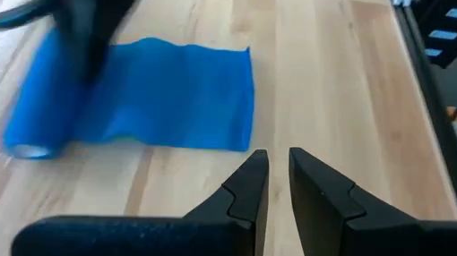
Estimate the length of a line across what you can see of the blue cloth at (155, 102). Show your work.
Real size: about 16.6 cm
Opposite edges: (19, 93), (253, 109)
Apparent size = sqrt((253 - 19)^2 + (109 - 93)^2) = 235 px
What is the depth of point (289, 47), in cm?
29.0
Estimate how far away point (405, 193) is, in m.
0.223
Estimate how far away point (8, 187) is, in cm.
19.2
